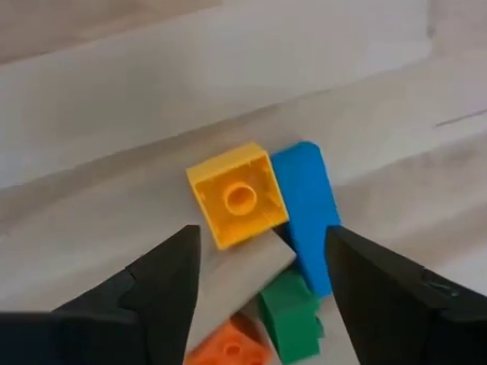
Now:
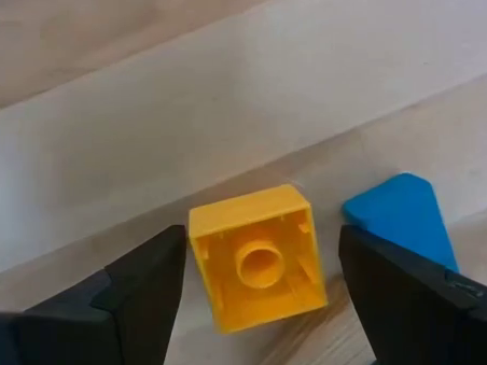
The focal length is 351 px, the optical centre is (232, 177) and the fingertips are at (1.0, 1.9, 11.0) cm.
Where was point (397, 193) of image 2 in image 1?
[300, 156]
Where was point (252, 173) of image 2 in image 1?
[202, 129]
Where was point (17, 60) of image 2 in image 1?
[29, 26]
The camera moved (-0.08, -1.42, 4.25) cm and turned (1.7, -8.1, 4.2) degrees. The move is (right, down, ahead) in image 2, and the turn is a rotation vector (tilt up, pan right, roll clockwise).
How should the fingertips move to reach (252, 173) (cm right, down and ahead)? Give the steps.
Same point in image 1: (202, 129)
Lens distortion: small
With the camera's turn undone = (202, 129) rotated by (-1.7, 8.1, -4.2) degrees = (249, 140)
Shift in y = 140 - 173 = -33 px
Pixels from centre = 140 - 177 = -37 px
Depth = (focal length * move down - pixels from centre * move ahead) / shift = (351 * (-1.42) - (-37) * 4.25) / (-33) = (-498.42 - (-157.25)) / (-33) = -341.17 / (-33) = 10.3 cm
Right of the camera = (x - centre x) * depth / focal length = (252 - 232) * 10.3 / 351 = 0.6 cm
Down from the camera = (y - centre y) * depth / focal length = (173 - 177) * 10.3 / 351 = -0.1 cm
From the fingertips = (right, down, depth) - fingertips = (0.6, -0.1, 10.3) - (1.0, 1.9, 11.0) = (-0.4, -2.0, -0.7) cm
If I closed now, would that point be between the fingertips? no
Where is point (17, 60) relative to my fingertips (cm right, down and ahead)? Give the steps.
Same point in image 1: (29, 26)
Lens distortion: small
With the camera's turn undone = (29, 26) rotated by (-1.7, 8.1, -4.2) degrees = (83, 60)
Shift in x = 83 - 17 = 66 px
Pixels from centre = 83 - 232 = -149 px
Depth = (focal length * move right - pixels from centre * move ahead) / shift = (351 * (-0.08) - (-149) * 4.25) / 66 = (-28.08 - (-633.25)) / 66 = 605.17 / 66 = 9.2 cm
Right of the camera = (x - centre x) * depth / focal length = (17 - 232) * 9.2 / 351 = -5.6 cm
Down from the camera = (y - centre y) * depth / focal length = (60 - 177) * 9.2 / 351 = -3.1 cm
From the fingertips = (right, down, depth) - fingertips = (-5.6, -3.1, 9.2) - (1.0, 1.9, 11.0) = (-6.6, -5.0, -1.8) cm
If I closed now, would that point be between the fingertips? no
